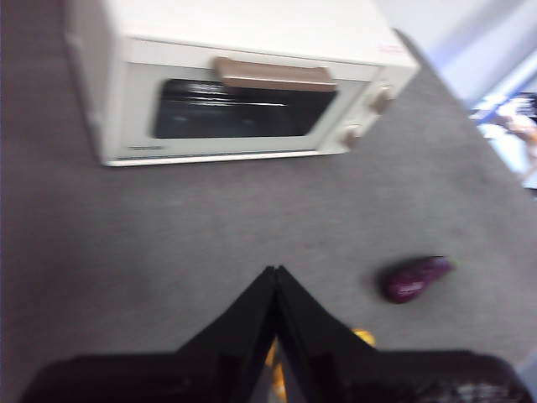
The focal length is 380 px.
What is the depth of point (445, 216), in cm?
67.7
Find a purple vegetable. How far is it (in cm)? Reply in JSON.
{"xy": [407, 280], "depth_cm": 50.6}
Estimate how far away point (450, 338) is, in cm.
53.3
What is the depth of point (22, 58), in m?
0.496
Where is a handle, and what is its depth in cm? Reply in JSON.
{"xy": [245, 75], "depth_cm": 35.2}
